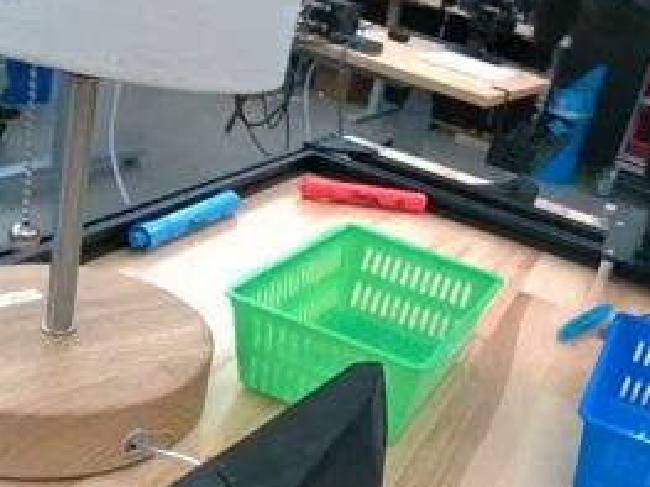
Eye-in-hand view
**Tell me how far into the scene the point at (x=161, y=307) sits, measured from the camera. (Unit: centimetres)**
Close to 44.3 centimetres.

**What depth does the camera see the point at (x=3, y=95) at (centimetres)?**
Its depth is about 358.9 centimetres.

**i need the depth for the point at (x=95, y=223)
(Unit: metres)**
Somewhere near 0.563 metres.

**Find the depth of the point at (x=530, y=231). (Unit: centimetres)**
About 77.2 centimetres from the camera.

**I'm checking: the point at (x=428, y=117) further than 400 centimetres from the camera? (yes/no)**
no

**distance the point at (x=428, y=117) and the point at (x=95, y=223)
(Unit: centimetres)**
I get 209.7 centimetres.

